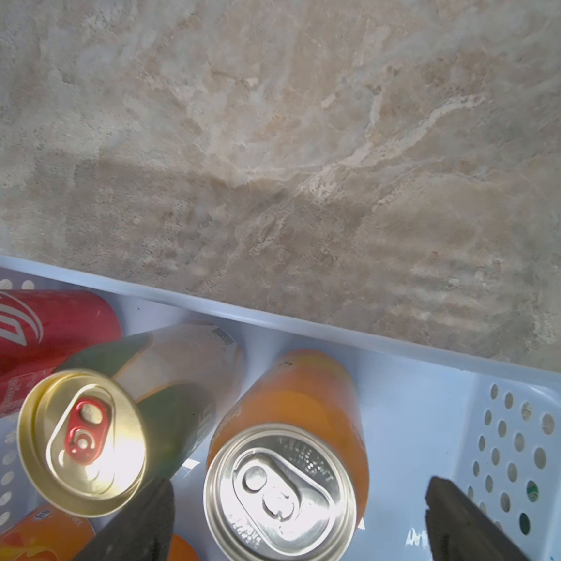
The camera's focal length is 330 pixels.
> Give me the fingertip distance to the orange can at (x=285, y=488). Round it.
Roughly 2 cm.
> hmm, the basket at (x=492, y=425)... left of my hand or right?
Should be right.
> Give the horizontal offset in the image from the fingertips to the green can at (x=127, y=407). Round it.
Best guess: 7 cm left.
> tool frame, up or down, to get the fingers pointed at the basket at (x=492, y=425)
Move down.
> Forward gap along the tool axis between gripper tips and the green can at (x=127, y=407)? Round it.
Close to 3 cm.
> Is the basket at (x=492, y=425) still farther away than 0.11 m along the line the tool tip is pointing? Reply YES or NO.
NO.
